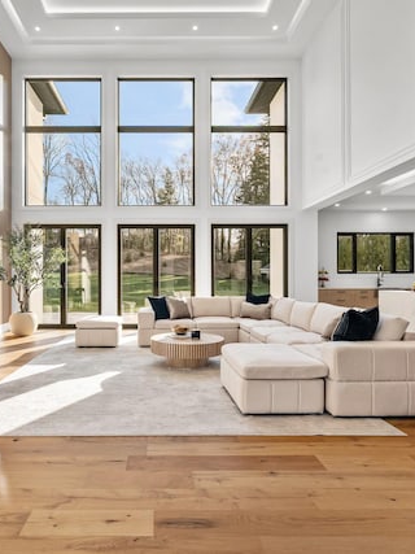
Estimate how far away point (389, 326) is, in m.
4.08
